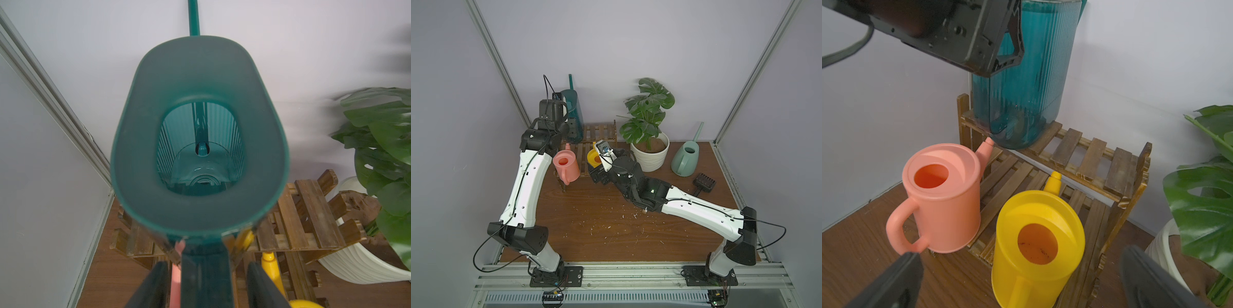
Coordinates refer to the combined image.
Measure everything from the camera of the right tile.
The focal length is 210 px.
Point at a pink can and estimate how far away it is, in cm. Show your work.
Pixel: (944, 211)
Endpoints: (906, 190), (980, 203)
Apparent size = sqrt((980 - 906)^2 + (203 - 190)^2) = 75 px
True size ≈ 9.8 cm
Distance from the camera = focal length * true size / apparent size = 210 * 9.8 / 75 = 27.4 cm
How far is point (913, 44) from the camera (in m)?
0.142
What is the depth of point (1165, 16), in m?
0.366
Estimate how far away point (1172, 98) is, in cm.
41.1
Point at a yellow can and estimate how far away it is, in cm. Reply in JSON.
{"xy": [1029, 283], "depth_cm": 18.9}
